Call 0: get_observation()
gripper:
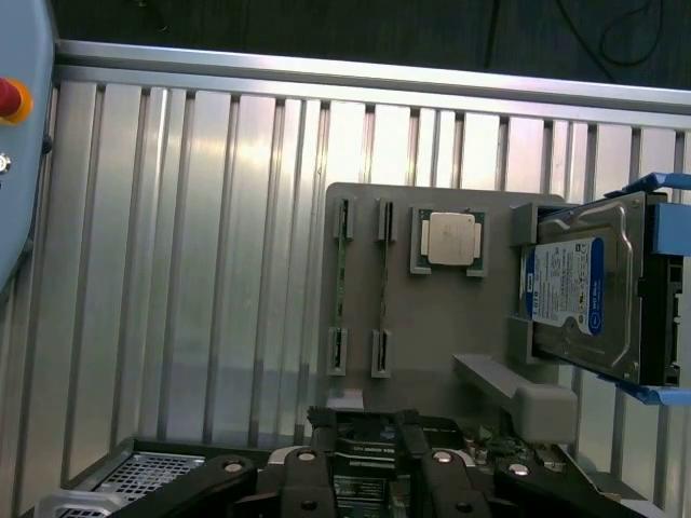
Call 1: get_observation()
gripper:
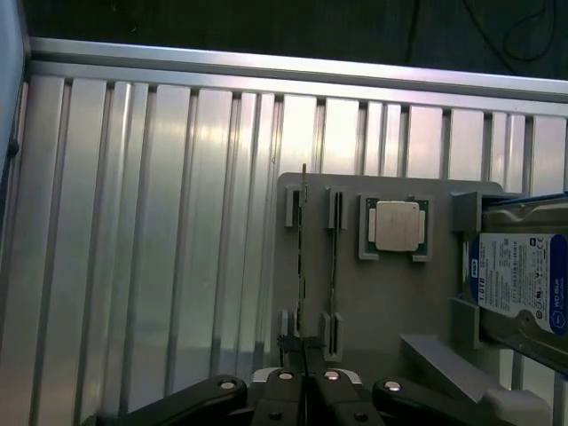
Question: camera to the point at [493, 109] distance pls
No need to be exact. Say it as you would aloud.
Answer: thirty-three centimetres

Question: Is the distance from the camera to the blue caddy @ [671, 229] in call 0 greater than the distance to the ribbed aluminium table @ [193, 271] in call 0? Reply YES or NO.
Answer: NO

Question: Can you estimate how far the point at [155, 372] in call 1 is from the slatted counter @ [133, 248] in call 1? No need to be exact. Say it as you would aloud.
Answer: eleven centimetres

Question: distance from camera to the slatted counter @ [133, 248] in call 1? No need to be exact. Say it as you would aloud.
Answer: thirty-two centimetres

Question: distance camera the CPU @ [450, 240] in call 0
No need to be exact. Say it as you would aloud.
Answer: thirty-five centimetres

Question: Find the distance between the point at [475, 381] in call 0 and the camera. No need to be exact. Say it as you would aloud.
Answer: thirty-one centimetres

